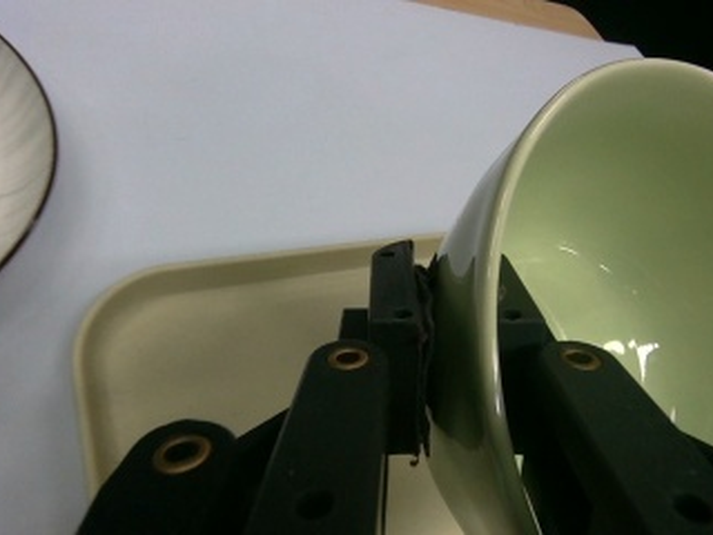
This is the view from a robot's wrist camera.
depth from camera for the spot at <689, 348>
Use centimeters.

approx. 14.8 cm

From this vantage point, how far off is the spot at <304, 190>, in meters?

approx. 0.246 m

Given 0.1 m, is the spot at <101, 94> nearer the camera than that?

nope

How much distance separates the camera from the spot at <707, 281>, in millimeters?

approx. 138 mm

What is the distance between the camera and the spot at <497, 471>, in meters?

approx. 0.066 m

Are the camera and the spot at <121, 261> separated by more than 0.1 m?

yep

